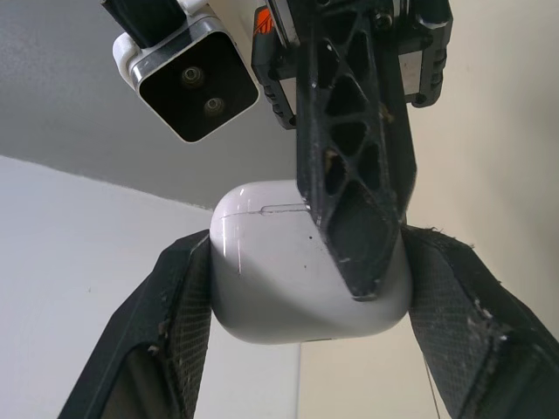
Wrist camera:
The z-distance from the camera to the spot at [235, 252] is 8 cm.
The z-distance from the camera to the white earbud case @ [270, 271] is 8 cm.
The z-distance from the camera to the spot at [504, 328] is 6 cm.
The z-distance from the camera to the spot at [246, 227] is 9 cm.
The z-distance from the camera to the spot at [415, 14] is 10 cm.
